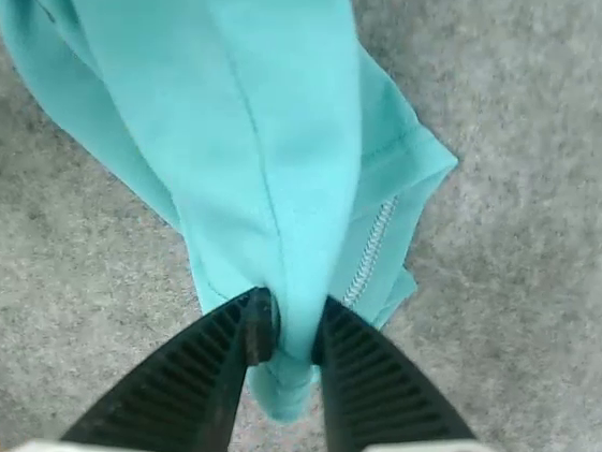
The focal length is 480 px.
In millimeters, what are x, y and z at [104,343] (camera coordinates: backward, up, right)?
(-221, -53, -89)

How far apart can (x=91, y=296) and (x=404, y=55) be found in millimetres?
164

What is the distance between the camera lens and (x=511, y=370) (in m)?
0.241

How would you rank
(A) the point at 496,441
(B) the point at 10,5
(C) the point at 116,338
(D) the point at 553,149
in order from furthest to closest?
(A) the point at 496,441
(C) the point at 116,338
(D) the point at 553,149
(B) the point at 10,5

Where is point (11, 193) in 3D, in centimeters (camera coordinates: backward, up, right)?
(-19.4, 1.3, -11.5)

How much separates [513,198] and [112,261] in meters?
0.173

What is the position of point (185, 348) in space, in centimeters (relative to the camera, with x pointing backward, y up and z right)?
(-10.3, -2.6, -2.5)

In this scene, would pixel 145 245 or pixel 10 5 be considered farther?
pixel 145 245

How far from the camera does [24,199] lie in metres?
0.195

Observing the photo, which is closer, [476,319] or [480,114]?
[480,114]

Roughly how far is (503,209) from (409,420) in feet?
0.479

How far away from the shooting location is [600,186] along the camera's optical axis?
207mm

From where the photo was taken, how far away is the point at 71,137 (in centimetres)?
18.7

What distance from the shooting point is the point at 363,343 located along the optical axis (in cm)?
10.8

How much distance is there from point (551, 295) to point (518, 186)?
0.059 meters

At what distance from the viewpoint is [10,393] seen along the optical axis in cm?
22.9

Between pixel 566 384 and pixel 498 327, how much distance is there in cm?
5.4

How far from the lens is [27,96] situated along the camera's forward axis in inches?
7.10

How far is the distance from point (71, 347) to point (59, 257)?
0.148 feet

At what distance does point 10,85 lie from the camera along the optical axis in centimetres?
17.8

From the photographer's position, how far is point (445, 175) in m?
0.199

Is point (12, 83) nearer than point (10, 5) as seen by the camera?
No

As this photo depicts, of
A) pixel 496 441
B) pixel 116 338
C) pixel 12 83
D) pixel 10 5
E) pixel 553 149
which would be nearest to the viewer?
pixel 10 5
